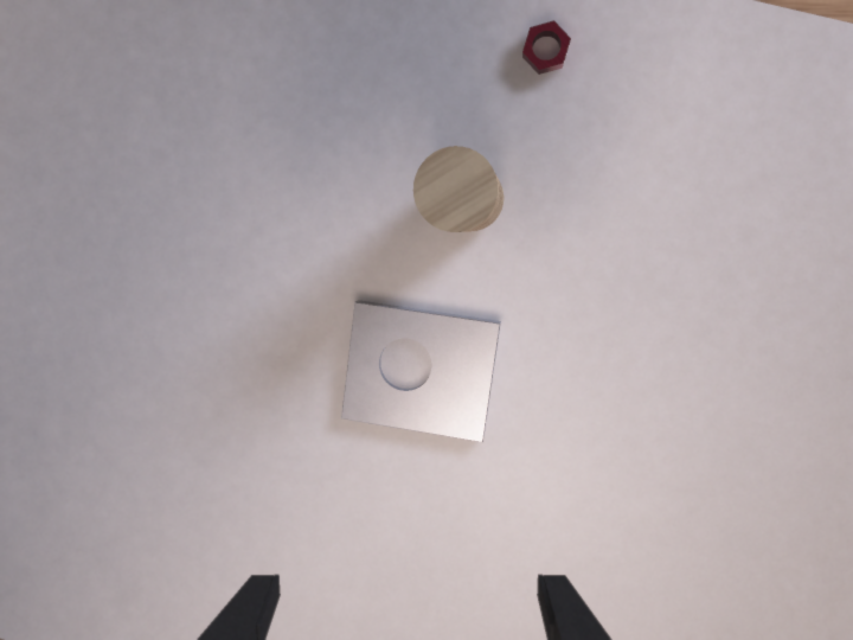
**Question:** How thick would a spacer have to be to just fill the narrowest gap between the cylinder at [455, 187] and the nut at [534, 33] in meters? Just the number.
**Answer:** 0.049

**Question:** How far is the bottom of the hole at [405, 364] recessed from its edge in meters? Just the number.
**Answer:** 0.004

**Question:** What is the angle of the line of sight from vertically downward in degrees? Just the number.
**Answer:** 11

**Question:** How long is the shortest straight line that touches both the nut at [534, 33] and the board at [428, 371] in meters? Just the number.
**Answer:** 0.117

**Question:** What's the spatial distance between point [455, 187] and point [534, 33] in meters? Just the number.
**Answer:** 0.106

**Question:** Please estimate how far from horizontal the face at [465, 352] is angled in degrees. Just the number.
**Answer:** 0

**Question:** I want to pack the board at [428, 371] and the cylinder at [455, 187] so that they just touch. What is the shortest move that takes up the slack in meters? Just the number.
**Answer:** 0.041

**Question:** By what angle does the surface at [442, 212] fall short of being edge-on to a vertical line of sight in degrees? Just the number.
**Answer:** 90

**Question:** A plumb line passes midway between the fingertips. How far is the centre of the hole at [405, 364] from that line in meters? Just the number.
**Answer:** 0.036

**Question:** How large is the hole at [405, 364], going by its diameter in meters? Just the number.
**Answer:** 0.026

